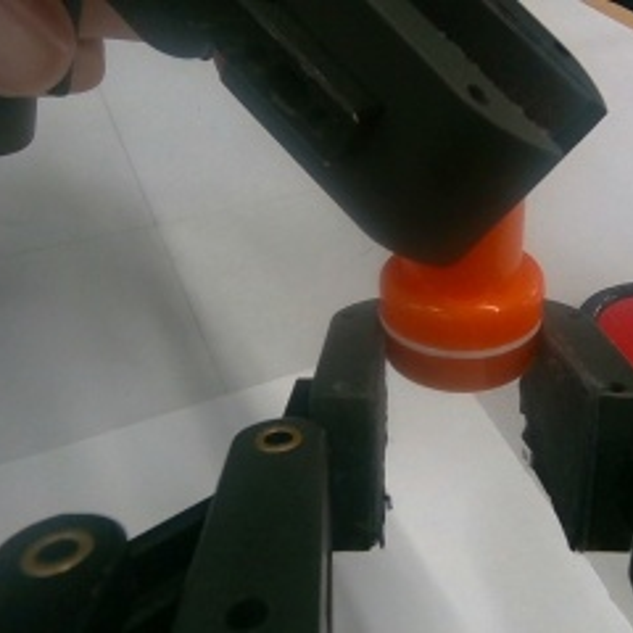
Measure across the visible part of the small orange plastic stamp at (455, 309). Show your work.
Real span: about 2.3 cm
Opposite edges: (386, 329), (541, 286)
Apparent span = sqrt((541 - 386)^2 + (329 - 286)^2) = 161 px
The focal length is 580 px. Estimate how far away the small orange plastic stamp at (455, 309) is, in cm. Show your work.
Depth = focal length * real span / apparent span = 580 * 2.3 / 161 = 8.3 cm
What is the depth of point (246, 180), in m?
0.249
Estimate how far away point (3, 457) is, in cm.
15.1
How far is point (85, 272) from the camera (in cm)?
20.1
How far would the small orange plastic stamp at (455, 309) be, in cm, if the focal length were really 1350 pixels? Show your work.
Depth = focal length * real span / apparent span = 1350 * 2.3 / 161 = 19.3 cm
